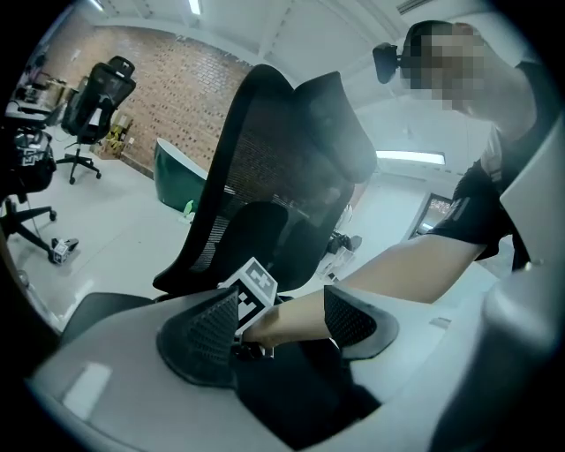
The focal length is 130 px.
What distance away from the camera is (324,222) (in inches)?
18.08

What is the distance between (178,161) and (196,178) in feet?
0.96

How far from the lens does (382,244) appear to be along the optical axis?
2254 mm

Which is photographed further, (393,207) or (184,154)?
(393,207)

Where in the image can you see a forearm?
(398,270)

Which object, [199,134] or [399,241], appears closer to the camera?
[199,134]

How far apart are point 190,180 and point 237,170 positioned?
1.59m

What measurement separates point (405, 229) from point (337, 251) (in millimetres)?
1384

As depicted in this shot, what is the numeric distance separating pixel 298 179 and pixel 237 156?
0.543ft

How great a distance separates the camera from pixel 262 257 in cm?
34.9

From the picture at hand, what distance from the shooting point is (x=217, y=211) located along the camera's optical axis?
0.23 m

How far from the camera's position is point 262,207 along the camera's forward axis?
0.29 metres

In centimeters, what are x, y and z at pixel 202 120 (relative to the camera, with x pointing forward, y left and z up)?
(159.0, 126.8, 163.7)

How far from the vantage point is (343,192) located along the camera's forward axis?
1.561ft

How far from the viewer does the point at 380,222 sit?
2469mm

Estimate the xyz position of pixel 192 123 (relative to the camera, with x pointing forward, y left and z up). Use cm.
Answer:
(155.3, 141.9, 159.4)

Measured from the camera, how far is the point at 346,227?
3111 mm

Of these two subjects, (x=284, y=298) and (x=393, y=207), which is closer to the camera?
(x=284, y=298)
